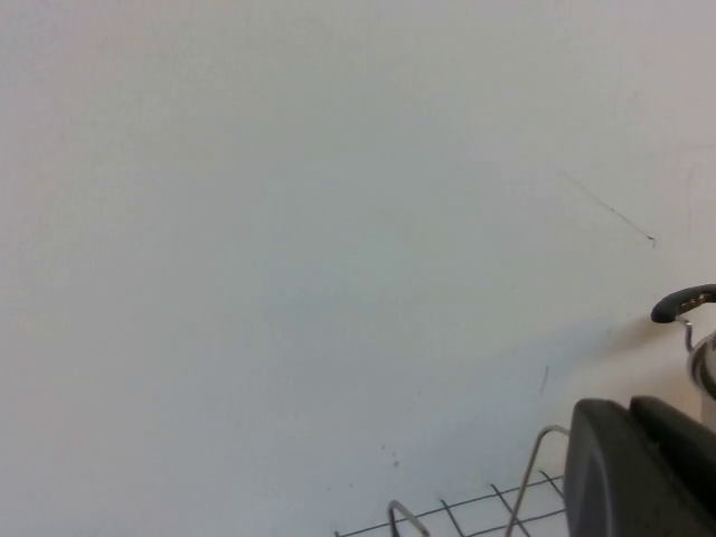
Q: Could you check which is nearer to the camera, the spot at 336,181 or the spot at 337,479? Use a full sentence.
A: Depth-wise, of the spot at 336,181 and the spot at 337,479, the nearer is the spot at 336,181.
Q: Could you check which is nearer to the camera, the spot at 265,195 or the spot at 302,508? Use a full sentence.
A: Depth-wise, of the spot at 265,195 and the spot at 302,508, the nearer is the spot at 265,195.
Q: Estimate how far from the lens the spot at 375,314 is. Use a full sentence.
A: Measured from the camera, the spot at 375,314 is 53.4 centimeters away.
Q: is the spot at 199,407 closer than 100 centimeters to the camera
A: Yes.
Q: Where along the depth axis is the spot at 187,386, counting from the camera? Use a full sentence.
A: From where the picture was taken, the spot at 187,386 is about 51.4 centimeters away.
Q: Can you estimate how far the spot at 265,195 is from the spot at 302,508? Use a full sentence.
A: The straight-line distance between the spot at 302,508 and the spot at 265,195 is 29.4 centimeters.
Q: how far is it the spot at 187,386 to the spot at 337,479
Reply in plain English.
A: Straight-line distance, the spot at 187,386 to the spot at 337,479: 17.1 centimeters.
